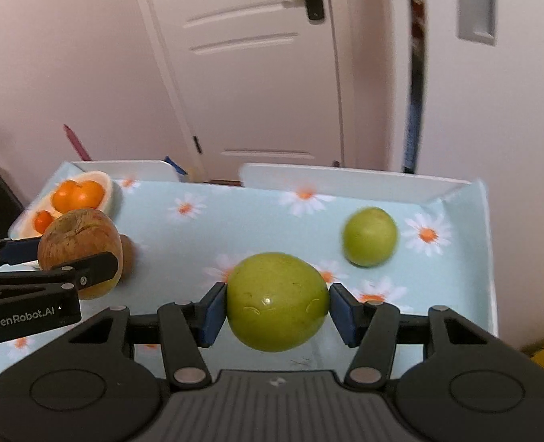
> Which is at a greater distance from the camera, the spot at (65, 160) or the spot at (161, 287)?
spot at (65, 160)
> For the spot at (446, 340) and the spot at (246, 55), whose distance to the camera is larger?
spot at (246, 55)
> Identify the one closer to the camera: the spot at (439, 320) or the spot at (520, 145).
spot at (439, 320)
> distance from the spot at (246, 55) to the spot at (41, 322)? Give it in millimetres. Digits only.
1254
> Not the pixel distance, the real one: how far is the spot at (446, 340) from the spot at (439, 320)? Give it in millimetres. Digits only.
12
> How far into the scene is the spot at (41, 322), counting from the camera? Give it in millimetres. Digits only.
102
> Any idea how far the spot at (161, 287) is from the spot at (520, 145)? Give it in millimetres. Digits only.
466
